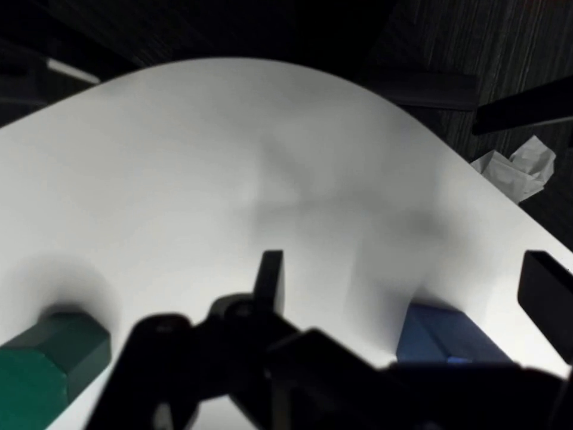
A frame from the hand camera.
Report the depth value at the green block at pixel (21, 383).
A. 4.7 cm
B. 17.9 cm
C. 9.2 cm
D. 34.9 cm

B

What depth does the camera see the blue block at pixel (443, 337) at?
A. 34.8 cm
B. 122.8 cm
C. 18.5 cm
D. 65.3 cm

C

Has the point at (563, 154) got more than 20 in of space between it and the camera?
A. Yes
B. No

A

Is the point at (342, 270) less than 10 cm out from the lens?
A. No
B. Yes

A

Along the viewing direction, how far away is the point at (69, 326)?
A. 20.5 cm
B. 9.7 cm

A

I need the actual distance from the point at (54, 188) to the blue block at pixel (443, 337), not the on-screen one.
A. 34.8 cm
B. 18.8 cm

B

